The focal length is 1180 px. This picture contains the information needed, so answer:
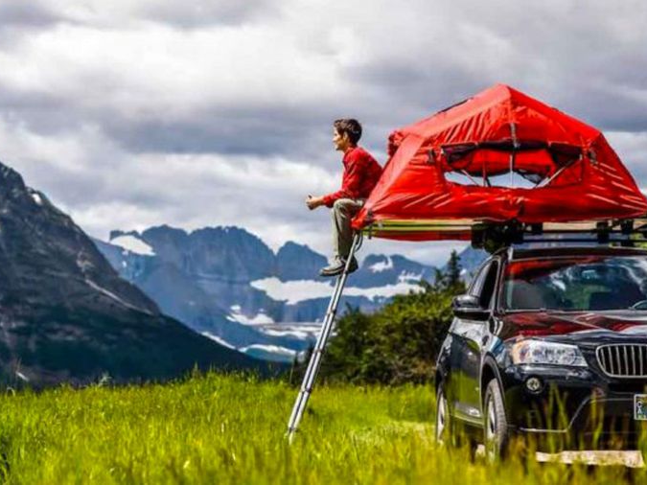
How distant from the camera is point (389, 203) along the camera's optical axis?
1209 cm

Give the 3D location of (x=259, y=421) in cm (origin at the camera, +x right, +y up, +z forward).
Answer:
(-74, -207, 1366)

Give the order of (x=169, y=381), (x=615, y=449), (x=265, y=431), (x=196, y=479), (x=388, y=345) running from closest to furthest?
(x=196, y=479) < (x=615, y=449) < (x=265, y=431) < (x=169, y=381) < (x=388, y=345)

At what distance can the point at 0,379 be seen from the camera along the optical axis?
1403cm

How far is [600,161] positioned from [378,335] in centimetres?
5786

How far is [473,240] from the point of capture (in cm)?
1366

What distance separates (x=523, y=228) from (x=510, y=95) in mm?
1462

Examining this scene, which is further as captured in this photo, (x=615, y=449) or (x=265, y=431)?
(x=265, y=431)

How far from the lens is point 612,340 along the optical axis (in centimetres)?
951

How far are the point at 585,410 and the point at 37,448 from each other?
430 cm

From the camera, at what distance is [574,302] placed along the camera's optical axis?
10.9 metres

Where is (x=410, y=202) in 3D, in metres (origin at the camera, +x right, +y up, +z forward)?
(0.89, 0.40, 12.04)

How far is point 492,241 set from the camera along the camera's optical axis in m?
13.4

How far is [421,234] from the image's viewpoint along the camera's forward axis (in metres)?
13.9

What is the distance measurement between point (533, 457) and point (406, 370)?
59.5 meters

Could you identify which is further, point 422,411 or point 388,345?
point 388,345

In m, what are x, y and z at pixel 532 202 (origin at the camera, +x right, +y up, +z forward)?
(2.15, 0.41, 12.22)

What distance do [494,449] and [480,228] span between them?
3.69 meters

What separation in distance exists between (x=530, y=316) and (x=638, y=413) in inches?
55.5

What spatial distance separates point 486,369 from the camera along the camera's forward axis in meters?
10.3

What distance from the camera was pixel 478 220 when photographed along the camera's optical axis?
39.9 feet

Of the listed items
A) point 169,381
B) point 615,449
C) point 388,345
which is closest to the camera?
point 615,449

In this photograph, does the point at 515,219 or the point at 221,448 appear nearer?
the point at 221,448
